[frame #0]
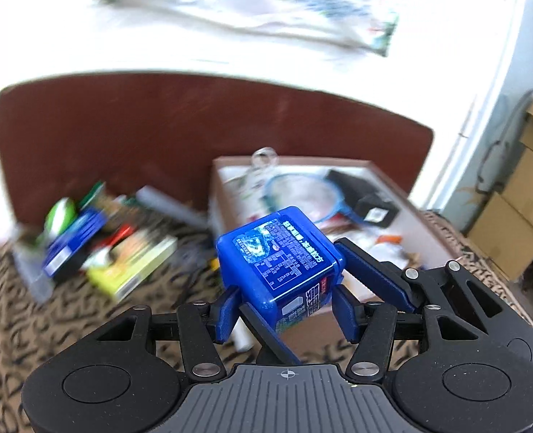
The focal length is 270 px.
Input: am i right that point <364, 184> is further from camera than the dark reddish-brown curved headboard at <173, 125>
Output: Yes.
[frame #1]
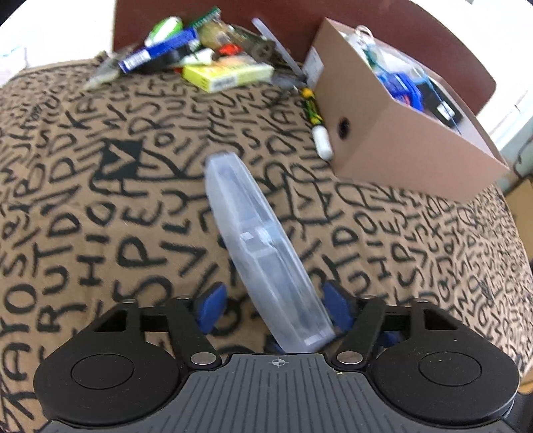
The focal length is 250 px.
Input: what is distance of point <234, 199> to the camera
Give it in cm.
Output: Approx. 14.8cm.
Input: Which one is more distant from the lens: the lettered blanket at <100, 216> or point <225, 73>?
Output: Point <225, 73>.
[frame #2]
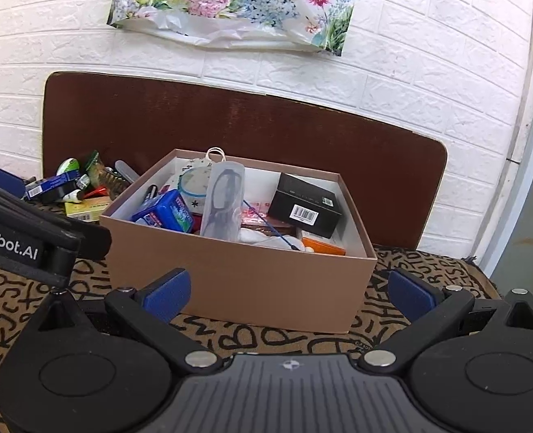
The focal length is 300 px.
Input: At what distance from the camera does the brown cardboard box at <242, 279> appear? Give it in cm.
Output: Approx. 30.9cm.
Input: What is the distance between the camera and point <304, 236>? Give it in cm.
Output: Approx. 42.3cm.
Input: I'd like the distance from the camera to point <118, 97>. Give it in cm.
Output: Approx. 50.1cm.
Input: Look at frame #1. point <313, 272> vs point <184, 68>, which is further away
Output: Point <184, 68>.
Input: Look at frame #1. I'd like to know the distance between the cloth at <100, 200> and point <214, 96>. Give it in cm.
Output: Approx. 19.0cm.
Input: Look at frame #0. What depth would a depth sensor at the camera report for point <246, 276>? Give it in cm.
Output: Approx. 12.4cm.
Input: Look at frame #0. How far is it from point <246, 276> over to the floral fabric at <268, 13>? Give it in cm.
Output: Approx. 33.6cm.
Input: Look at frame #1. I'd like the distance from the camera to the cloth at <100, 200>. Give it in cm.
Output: Approx. 16.8cm.
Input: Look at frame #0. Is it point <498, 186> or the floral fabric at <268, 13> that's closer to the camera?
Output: The floral fabric at <268, 13>.
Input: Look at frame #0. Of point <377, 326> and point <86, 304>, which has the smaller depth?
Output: Point <377, 326>.
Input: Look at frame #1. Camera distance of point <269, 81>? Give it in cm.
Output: Approx. 32.6cm.
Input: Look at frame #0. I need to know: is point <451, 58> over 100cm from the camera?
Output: No.
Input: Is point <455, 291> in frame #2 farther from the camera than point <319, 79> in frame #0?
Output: No.
